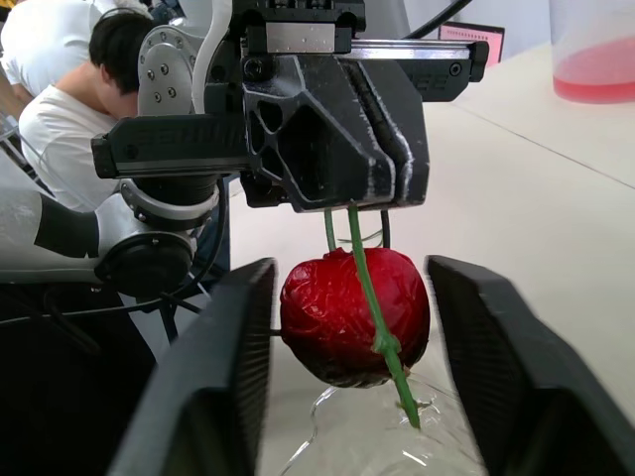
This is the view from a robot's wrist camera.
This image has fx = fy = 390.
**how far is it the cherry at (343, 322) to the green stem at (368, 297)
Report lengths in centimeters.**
0.7 cm

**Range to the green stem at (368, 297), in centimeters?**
8.0 cm

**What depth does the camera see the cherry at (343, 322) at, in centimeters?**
8.1 cm

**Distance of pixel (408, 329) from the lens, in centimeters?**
8.1 cm

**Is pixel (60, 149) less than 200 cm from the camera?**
yes

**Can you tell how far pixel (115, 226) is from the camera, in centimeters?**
27.2 cm

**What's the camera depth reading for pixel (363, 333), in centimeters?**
8.0 cm

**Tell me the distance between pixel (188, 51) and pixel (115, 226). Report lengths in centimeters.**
14.0 cm

